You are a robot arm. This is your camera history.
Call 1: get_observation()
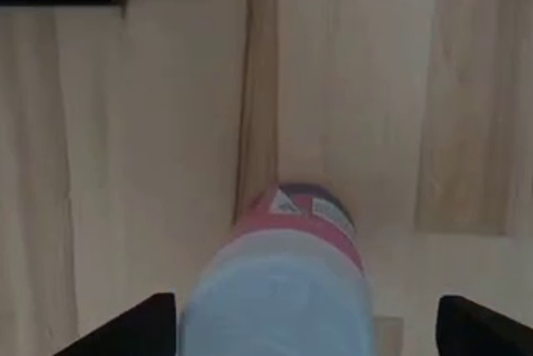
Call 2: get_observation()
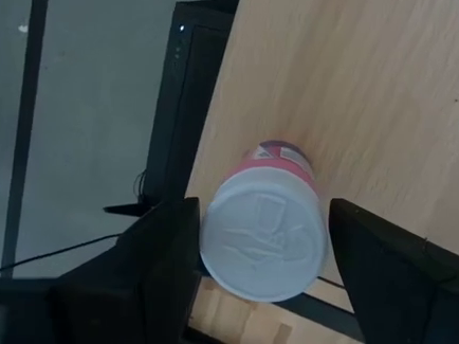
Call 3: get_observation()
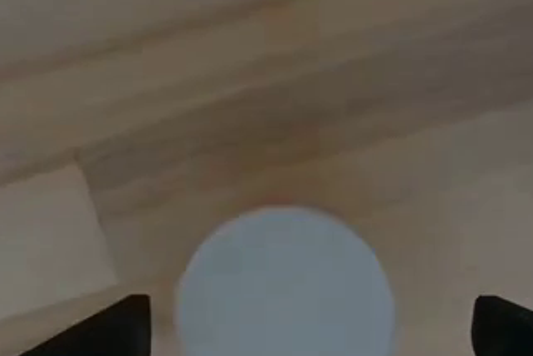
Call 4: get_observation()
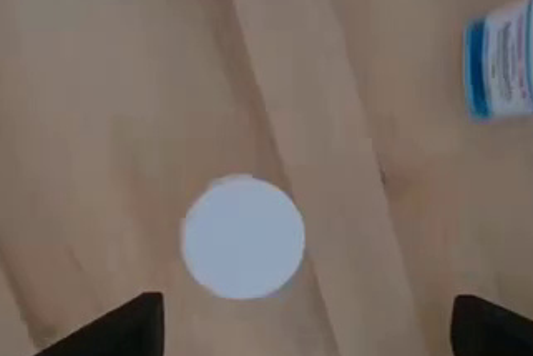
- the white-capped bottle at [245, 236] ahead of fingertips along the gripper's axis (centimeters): 9
